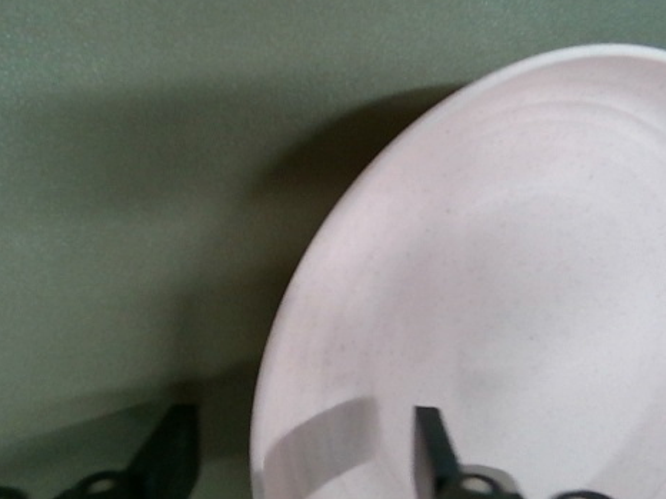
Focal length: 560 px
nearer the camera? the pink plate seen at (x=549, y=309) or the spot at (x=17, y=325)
The spot at (x=17, y=325)
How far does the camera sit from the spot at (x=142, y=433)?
Around 152 millimetres
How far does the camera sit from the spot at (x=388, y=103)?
Around 155 millimetres
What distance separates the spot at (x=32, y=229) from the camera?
Around 133 millimetres
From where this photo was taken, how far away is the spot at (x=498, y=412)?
Around 184 millimetres
